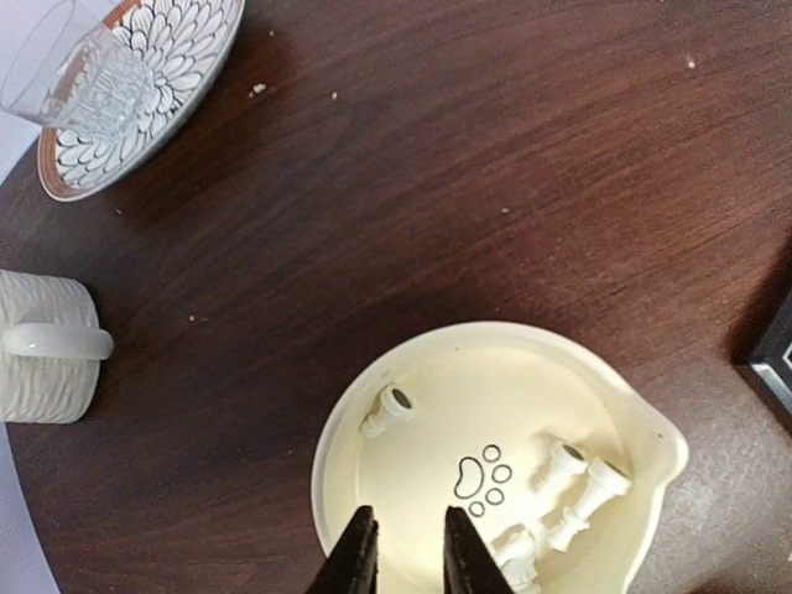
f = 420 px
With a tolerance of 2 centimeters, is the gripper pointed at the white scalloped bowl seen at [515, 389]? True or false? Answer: False.
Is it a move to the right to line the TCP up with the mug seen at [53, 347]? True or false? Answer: False.
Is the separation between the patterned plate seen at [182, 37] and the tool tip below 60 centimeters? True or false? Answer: True.
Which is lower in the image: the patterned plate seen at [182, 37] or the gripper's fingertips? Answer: The gripper's fingertips.
